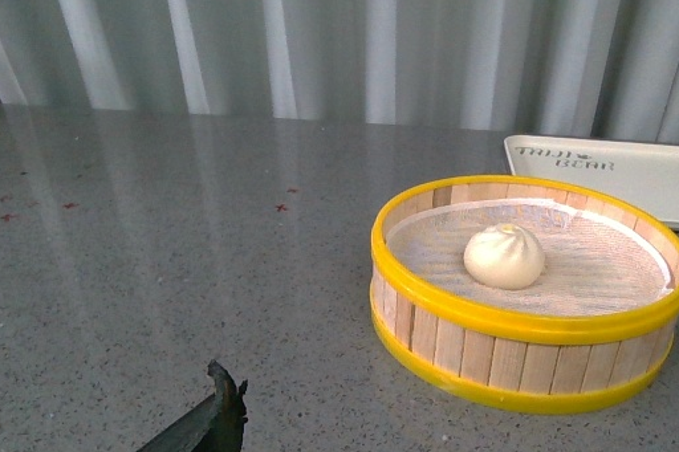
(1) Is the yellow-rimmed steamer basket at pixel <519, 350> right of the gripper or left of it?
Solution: right
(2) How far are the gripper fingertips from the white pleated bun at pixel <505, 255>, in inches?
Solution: 10.9 inches
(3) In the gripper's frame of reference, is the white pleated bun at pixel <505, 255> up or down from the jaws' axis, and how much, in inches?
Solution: down: 3.6 inches
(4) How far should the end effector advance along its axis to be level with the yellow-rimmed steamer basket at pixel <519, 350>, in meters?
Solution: 0.161 meters
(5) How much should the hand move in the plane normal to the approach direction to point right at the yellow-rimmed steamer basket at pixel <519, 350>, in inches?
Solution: right: 2.0 inches, then down: 4.2 inches
